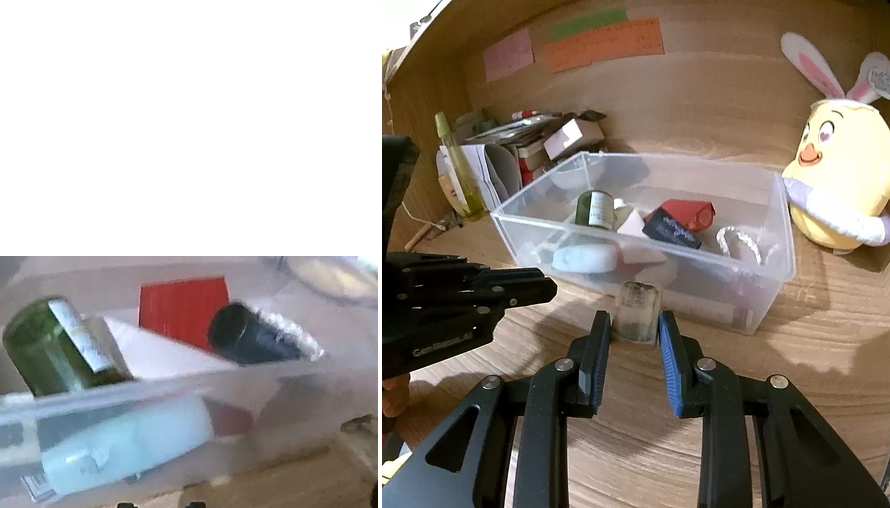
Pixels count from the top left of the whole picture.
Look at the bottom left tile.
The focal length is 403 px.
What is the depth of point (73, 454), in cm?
13.9
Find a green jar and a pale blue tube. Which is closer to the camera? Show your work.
Green jar: pixel (59, 345), depth ≈ 17.3 cm
Pale blue tube: pixel (125, 444), depth ≈ 14.5 cm
Comparison: 14.5 < 17.3
Answer: pale blue tube
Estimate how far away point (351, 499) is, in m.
0.195
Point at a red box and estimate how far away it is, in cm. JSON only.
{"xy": [183, 306], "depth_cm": 23.6}
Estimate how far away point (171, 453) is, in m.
0.161
